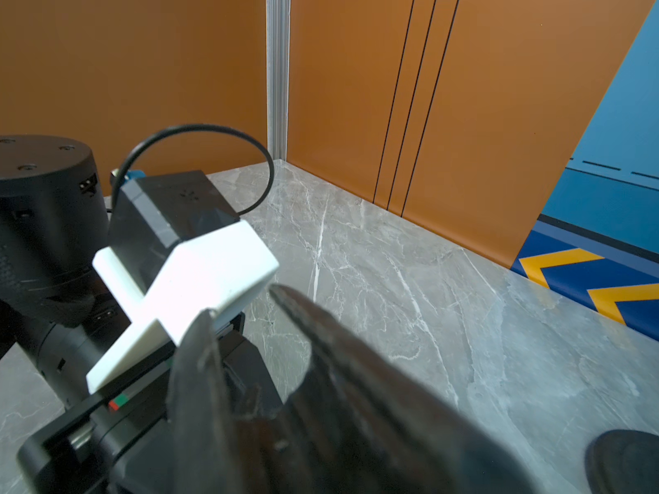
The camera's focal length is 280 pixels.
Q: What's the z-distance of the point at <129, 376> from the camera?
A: About 10.5 centimeters from the camera.
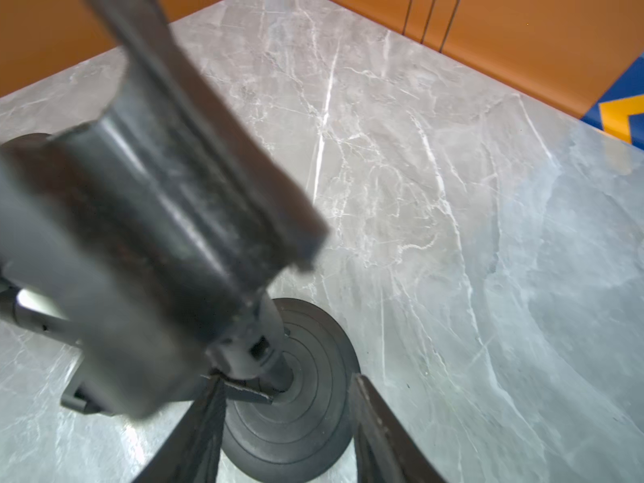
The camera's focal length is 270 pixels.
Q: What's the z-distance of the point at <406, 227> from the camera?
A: About 27.2 centimeters from the camera.
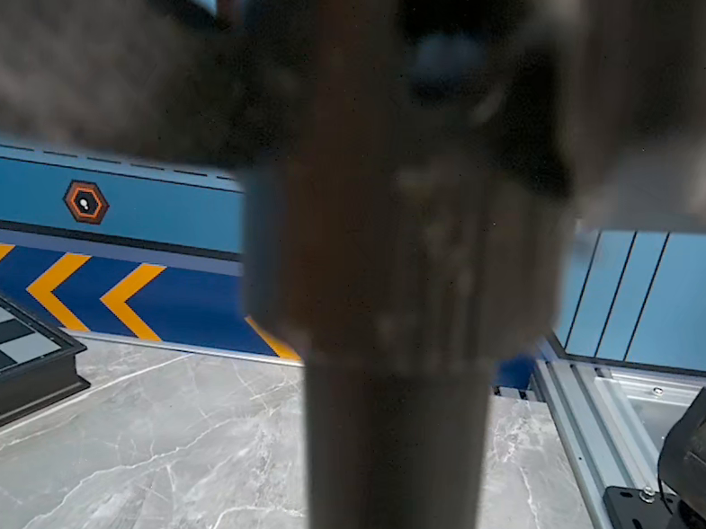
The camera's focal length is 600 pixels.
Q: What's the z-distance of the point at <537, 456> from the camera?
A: About 53.2 centimeters from the camera.
